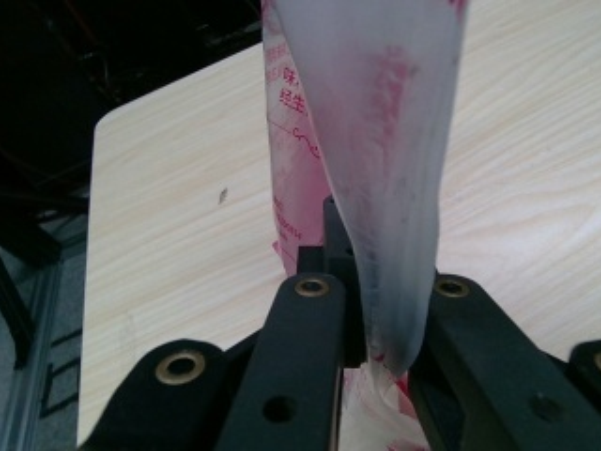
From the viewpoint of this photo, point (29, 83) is 121 centimetres away.
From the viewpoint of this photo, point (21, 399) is 104 centimetres away.
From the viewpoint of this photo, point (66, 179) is 140 centimetres away.
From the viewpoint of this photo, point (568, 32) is 31 centimetres away.
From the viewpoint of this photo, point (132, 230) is 32 centimetres away.
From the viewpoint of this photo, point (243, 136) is 35 centimetres away.
